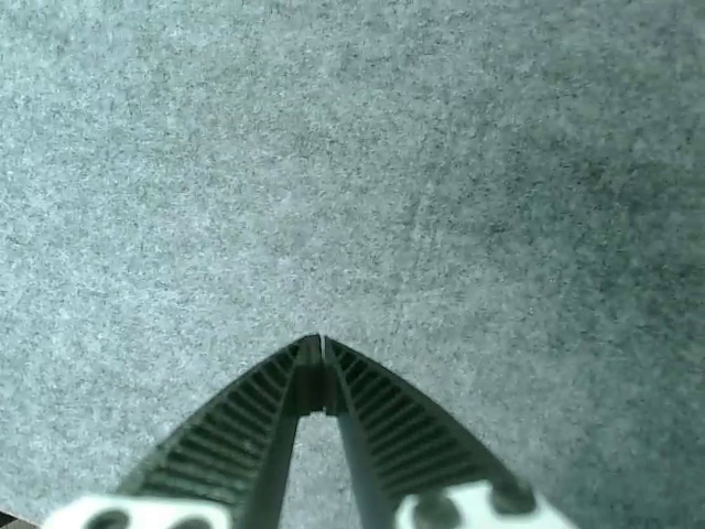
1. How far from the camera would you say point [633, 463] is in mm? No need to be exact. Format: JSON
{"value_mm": 252}
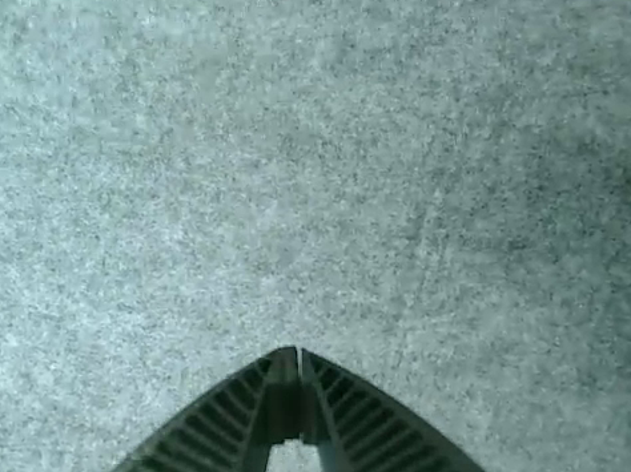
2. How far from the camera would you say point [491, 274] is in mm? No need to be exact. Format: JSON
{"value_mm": 260}
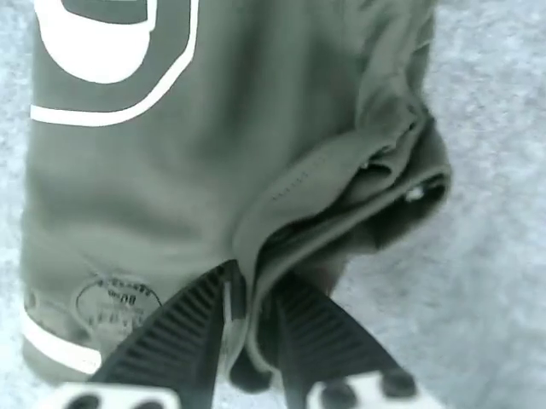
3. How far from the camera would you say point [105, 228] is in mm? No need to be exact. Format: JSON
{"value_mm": 145}
